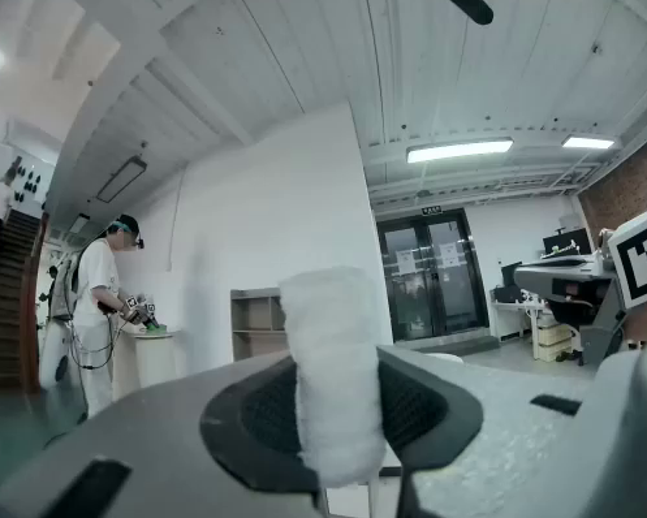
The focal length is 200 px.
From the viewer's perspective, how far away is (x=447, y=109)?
4.976 ft

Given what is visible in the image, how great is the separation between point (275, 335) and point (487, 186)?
4430 mm

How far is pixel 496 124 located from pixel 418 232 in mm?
2424

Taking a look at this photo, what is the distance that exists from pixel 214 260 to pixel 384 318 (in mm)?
1392

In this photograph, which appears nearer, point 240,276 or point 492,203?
point 240,276

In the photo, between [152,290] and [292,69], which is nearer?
[292,69]

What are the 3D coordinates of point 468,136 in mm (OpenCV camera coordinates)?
(1781, -1521, 1824)

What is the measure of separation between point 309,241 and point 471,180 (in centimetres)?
292.8

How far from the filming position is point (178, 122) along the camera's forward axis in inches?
56.92

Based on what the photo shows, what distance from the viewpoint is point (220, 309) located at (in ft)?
4.719

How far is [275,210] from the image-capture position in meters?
1.454

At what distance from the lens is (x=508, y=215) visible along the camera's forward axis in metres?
3.087

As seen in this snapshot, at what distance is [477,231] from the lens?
10.808 ft

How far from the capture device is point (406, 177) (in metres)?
2.783

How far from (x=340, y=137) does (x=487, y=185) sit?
346.8cm

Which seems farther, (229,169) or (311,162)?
(229,169)

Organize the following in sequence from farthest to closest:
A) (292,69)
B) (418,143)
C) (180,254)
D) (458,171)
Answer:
(458,171) → (418,143) → (180,254) → (292,69)

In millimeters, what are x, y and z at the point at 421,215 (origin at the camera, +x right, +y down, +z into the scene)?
(2040, -908, 3771)

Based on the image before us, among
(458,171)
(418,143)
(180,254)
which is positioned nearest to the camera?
(180,254)

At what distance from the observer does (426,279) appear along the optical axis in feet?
11.595

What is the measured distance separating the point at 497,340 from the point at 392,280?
2.280m

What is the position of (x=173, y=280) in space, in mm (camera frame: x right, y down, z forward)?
(-1465, 221, 1680)

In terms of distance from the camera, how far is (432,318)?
3.363 meters
